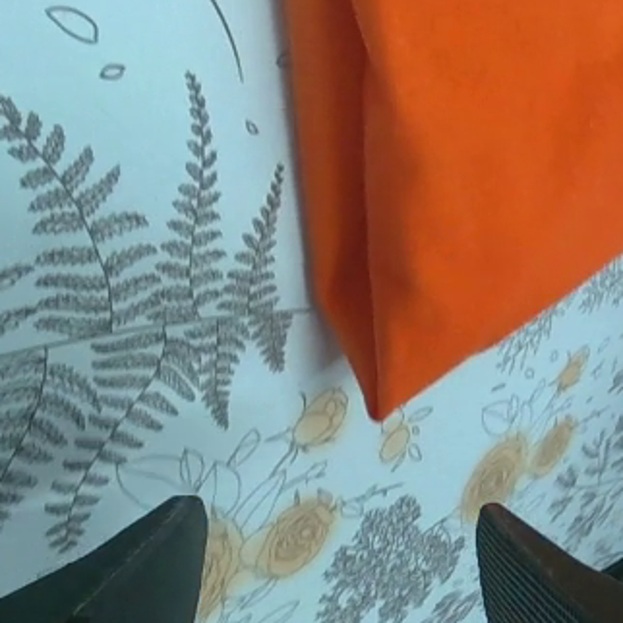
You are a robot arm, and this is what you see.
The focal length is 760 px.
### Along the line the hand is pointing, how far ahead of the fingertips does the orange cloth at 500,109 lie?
About 2.7in

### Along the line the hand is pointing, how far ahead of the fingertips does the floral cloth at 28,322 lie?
About 0.7in

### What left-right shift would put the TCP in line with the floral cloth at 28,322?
Left by 2.1in

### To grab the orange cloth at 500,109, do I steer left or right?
Right

